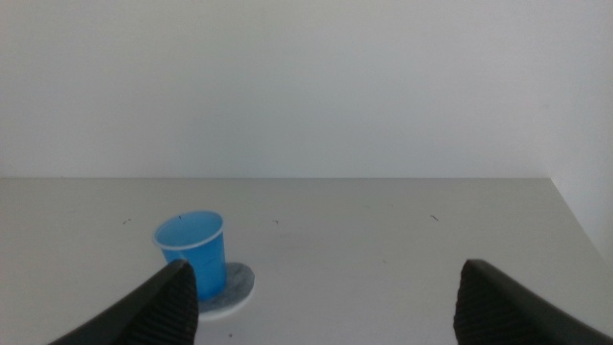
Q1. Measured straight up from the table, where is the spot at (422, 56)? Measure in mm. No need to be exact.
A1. 187 millimetres

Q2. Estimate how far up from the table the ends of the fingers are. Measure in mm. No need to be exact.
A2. 235 millimetres

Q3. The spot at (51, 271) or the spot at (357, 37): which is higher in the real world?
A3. the spot at (357, 37)

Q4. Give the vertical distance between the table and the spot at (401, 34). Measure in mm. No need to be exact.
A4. 217 millimetres

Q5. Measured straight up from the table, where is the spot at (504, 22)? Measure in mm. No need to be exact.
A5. 228 millimetres

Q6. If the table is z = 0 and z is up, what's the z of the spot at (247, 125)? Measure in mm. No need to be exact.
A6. 85 millimetres

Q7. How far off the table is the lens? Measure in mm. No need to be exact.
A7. 317 millimetres

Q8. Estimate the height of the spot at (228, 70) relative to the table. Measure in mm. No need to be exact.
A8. 172 millimetres

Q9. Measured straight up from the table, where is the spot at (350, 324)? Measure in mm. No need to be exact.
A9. 0 millimetres

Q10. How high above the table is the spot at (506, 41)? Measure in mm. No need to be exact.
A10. 204 millimetres

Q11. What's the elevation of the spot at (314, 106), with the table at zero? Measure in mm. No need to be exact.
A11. 116 millimetres

